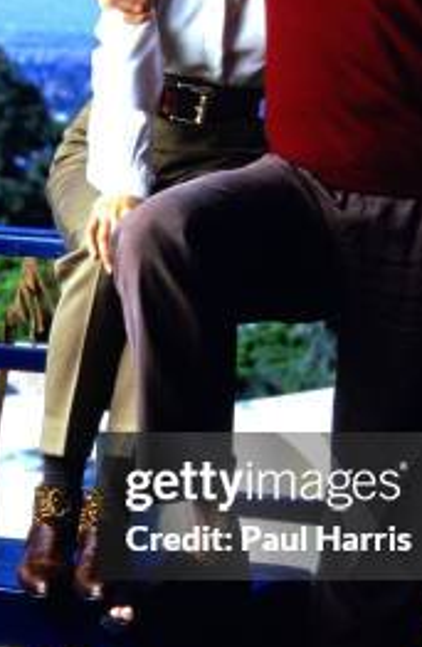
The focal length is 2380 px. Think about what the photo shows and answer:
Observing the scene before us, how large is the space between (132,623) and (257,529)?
1.17 ft

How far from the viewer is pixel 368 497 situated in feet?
8.57

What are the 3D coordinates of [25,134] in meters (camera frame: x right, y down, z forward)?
(-1.22, -1.24, 15.63)

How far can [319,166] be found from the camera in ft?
8.32

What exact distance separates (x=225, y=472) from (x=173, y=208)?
292 mm

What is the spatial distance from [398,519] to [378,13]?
567 mm

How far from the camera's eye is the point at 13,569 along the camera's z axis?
2.75m

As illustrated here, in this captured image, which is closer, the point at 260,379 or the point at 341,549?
the point at 341,549

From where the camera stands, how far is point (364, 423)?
8.43ft

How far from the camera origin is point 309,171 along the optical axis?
2.55 meters

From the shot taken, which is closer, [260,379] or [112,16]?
[112,16]

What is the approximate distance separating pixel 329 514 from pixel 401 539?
0.28 ft

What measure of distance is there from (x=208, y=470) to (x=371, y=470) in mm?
201

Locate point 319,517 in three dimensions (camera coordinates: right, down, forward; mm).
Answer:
(133, 237, 2922)

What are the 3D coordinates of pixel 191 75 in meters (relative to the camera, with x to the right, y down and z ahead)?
(-0.02, -0.27, 2.62)

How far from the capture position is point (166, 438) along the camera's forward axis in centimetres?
247

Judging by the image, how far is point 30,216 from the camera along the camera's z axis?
15.0m

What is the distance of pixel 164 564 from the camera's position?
102 inches

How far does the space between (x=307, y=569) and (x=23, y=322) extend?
3.77ft

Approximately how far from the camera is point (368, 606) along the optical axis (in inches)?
103
